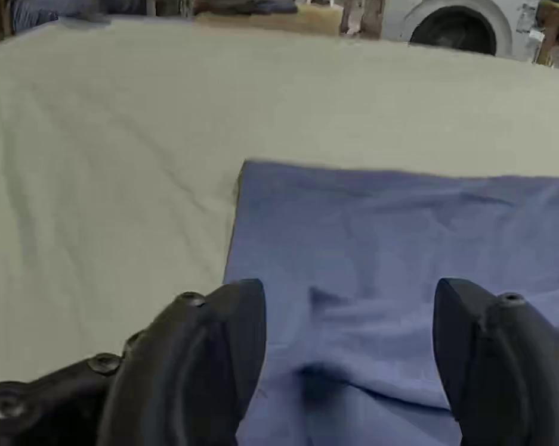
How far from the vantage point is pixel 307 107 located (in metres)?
0.433

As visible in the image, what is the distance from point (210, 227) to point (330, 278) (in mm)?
105

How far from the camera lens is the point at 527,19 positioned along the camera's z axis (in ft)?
2.679

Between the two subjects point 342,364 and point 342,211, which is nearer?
point 342,364

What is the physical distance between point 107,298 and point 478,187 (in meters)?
0.337

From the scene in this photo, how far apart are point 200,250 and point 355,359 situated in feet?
0.452

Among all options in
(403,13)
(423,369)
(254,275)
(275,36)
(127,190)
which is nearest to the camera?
(423,369)

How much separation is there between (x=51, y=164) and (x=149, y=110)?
0.149m

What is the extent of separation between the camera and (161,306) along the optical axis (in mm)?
229

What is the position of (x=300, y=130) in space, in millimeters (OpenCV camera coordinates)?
(24, -109, 390)

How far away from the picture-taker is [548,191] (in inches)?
11.34

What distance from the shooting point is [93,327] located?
0.698 feet

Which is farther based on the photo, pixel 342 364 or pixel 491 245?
pixel 491 245

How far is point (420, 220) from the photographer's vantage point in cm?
27.2

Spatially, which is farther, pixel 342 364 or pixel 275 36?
pixel 275 36

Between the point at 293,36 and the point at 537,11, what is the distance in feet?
3.111

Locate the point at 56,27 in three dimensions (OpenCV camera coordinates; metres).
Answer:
(-0.656, -0.480, 0.722)

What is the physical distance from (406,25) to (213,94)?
0.851 m

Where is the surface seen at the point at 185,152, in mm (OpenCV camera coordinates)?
(-101, -70, 349)

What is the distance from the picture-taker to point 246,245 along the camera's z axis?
10.25 inches

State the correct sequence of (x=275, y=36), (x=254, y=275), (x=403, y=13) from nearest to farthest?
(x=254, y=275) < (x=275, y=36) < (x=403, y=13)

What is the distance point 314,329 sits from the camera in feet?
0.699

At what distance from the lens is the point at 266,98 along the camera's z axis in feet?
1.473
